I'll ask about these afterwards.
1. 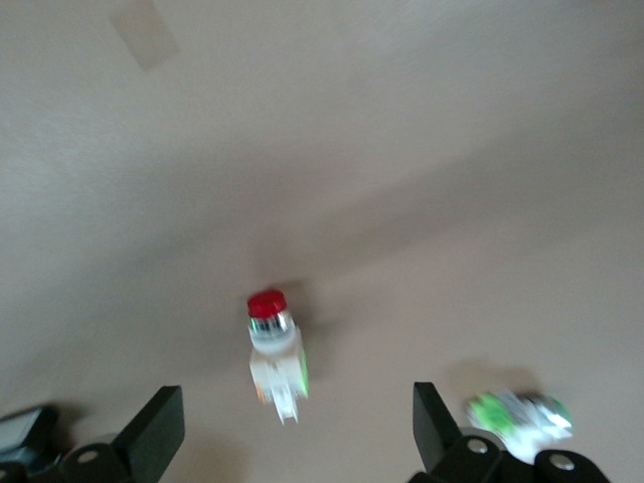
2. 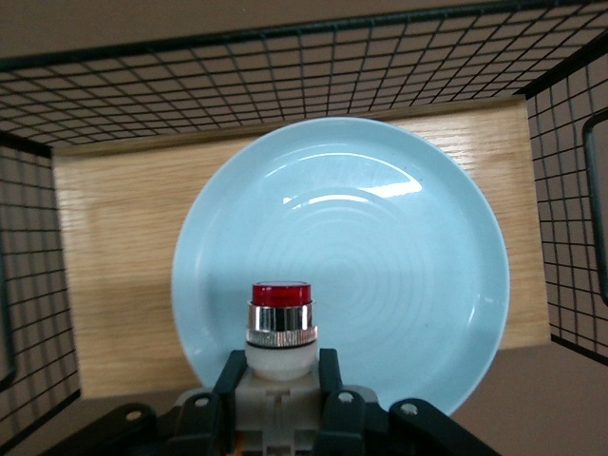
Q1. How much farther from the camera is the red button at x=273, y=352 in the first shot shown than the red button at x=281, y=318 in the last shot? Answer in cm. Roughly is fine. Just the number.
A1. 10

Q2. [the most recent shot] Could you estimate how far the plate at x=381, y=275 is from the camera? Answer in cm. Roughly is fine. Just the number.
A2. 23

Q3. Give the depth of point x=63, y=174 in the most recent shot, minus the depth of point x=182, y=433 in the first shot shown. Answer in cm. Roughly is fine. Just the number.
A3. 9

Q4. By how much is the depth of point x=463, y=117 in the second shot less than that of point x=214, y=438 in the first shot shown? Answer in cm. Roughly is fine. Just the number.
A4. 5

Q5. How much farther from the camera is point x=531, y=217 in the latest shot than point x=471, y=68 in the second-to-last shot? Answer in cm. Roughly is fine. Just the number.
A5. 4

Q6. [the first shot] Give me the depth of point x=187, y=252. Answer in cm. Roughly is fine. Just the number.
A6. 24

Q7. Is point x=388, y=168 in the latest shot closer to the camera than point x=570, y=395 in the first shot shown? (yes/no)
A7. yes

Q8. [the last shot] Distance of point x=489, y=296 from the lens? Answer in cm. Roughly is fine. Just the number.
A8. 22

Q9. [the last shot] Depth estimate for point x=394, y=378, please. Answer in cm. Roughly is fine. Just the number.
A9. 23

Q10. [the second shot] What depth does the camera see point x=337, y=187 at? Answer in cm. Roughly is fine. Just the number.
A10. 23

